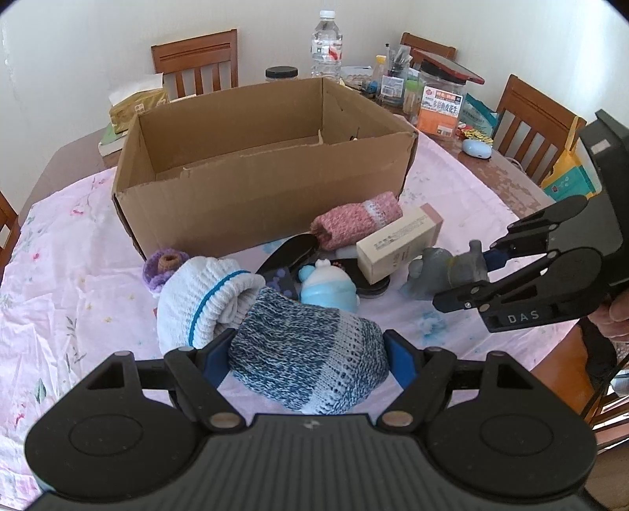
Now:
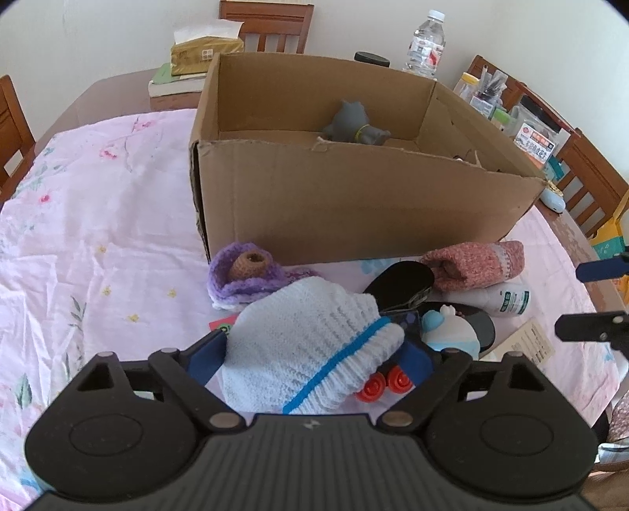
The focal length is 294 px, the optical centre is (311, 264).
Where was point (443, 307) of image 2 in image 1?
[317, 260]
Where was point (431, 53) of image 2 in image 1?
[330, 50]
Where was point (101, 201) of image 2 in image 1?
[77, 247]
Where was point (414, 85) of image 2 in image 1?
[304, 87]
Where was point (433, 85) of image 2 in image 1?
[320, 82]
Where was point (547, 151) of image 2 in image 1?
[457, 105]
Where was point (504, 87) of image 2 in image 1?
[410, 58]
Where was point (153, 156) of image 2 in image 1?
[110, 205]
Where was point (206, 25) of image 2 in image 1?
[134, 82]
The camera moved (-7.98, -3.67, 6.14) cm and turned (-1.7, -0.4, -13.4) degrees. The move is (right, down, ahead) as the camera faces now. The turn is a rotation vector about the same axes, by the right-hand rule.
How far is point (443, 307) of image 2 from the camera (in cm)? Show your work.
Same point in image 1: (317, 260)
Lens distortion: too large to triangulate
Depth by eye ~ 18.2 cm
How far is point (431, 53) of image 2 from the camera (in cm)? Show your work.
Same point in image 1: (330, 50)
Lens distortion: too large to triangulate
Depth by eye ~ 40.6 cm
